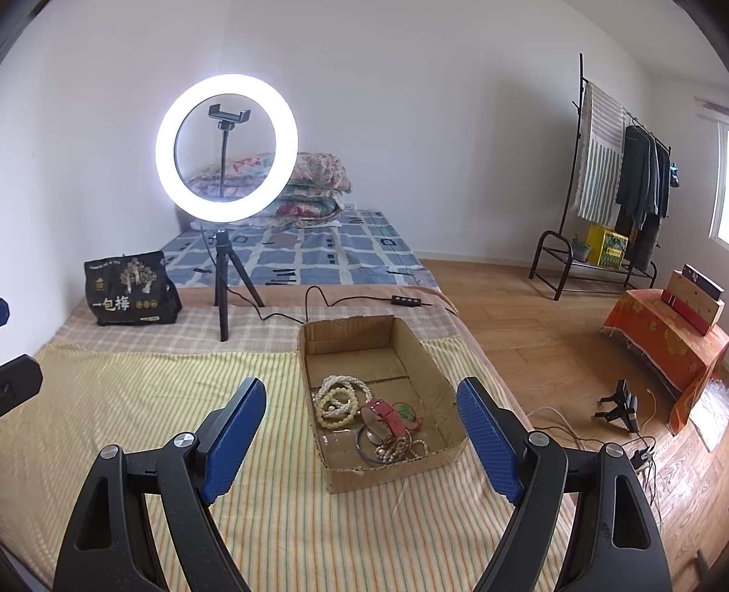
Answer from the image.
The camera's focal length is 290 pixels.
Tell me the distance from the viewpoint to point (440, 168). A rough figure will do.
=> Roughly 162 centimetres
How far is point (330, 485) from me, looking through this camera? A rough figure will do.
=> Roughly 25 centimetres
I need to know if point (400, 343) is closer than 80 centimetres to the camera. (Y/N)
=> Y
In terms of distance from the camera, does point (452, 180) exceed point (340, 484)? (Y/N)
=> Y
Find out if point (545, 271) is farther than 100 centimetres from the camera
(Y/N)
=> Y
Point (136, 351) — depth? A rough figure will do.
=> Roughly 41 centimetres
